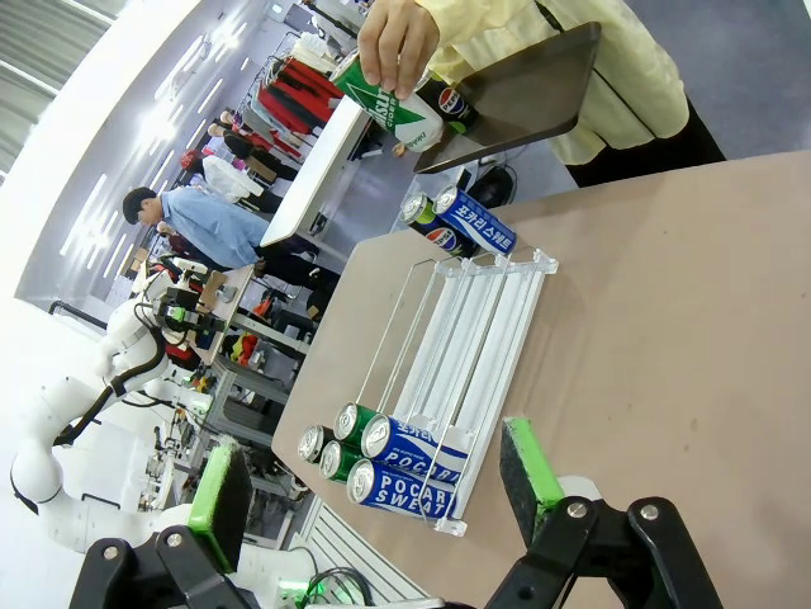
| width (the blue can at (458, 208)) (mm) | 47 |
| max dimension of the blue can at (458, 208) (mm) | 137 |
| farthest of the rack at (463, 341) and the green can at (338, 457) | rack |
